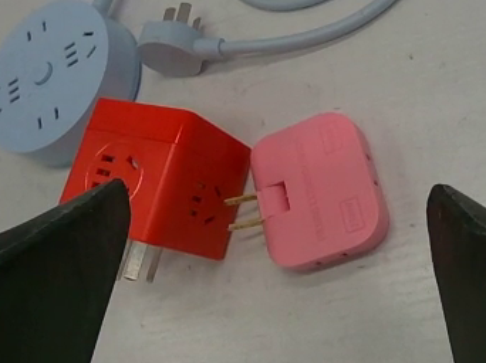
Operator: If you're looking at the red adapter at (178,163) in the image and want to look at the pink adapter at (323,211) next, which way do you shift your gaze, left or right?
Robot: right
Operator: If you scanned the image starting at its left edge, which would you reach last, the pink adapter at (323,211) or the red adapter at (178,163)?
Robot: the pink adapter
